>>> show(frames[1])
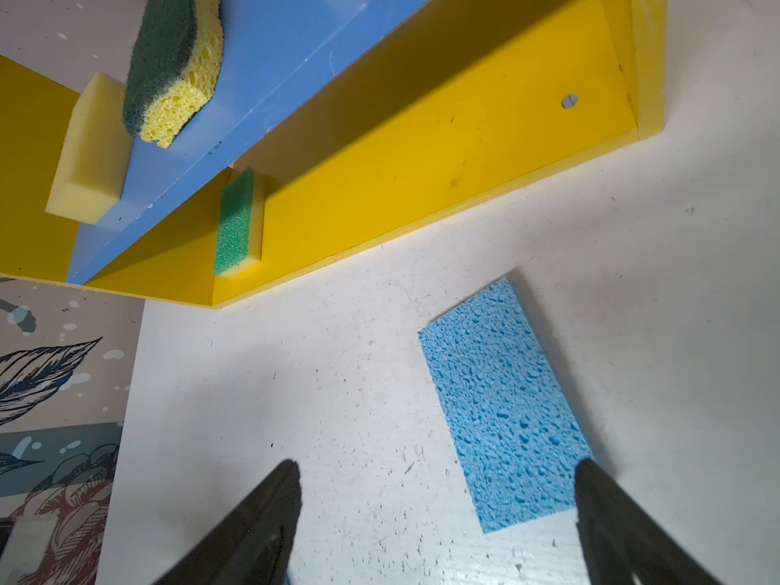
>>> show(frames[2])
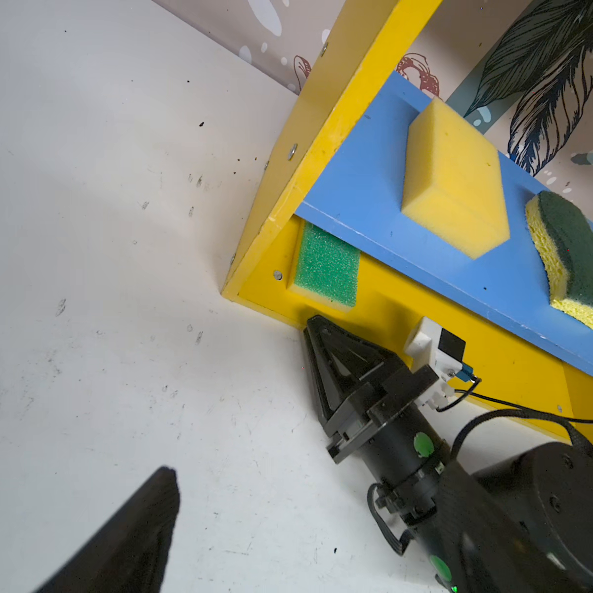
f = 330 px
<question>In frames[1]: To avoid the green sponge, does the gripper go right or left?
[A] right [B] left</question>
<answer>[A]</answer>
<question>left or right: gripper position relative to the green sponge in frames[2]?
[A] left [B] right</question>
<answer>[A]</answer>
